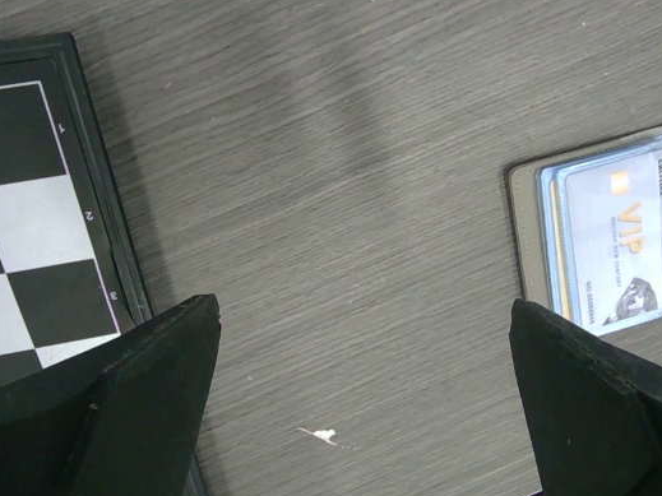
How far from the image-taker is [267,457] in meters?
0.301

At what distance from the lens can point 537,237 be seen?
26.9 centimetres

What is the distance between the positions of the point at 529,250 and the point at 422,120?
8.6cm

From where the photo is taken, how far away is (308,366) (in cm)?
28.4

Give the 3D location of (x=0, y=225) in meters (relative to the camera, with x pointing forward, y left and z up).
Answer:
(0.228, 0.130, 0.009)

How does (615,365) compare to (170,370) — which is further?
(170,370)

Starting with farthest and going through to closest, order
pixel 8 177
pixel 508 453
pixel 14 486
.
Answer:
pixel 508 453, pixel 8 177, pixel 14 486

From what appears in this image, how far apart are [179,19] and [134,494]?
188 millimetres

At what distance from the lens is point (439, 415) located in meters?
0.301

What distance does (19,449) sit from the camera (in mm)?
68

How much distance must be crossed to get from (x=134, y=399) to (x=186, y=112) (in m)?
0.165

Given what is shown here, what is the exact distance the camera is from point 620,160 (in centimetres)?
24.8

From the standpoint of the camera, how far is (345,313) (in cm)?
27.6

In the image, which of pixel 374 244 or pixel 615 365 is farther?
pixel 374 244

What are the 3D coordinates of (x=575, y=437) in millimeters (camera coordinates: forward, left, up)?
(99, -45, -35)

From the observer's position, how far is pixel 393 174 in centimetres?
25.4

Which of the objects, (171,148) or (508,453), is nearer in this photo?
(171,148)

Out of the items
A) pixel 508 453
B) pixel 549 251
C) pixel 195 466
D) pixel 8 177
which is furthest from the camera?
pixel 508 453

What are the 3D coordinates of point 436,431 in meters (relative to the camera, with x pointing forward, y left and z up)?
(0.305, -0.060, -0.102)

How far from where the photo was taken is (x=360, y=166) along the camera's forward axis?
0.827 ft

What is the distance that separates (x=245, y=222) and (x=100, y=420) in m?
0.174

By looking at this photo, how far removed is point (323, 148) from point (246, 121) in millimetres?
35

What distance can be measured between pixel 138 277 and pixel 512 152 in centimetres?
17.8
